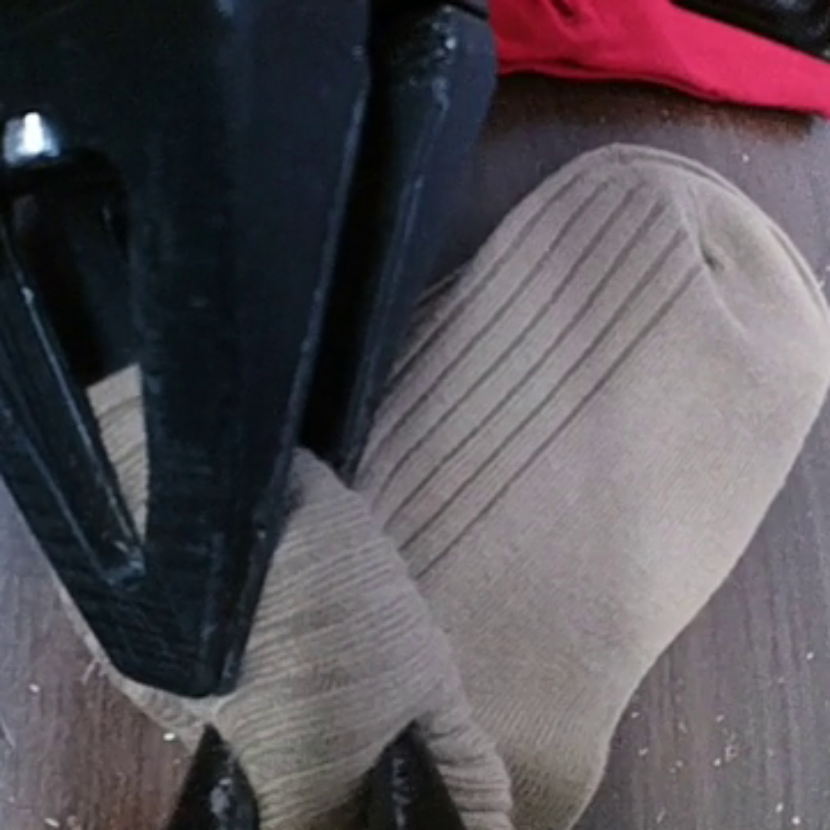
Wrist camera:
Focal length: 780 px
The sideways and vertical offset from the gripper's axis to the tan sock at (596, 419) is 50 mm to the right and 21 mm up.
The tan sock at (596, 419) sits 75 mm from the gripper's fingertips.
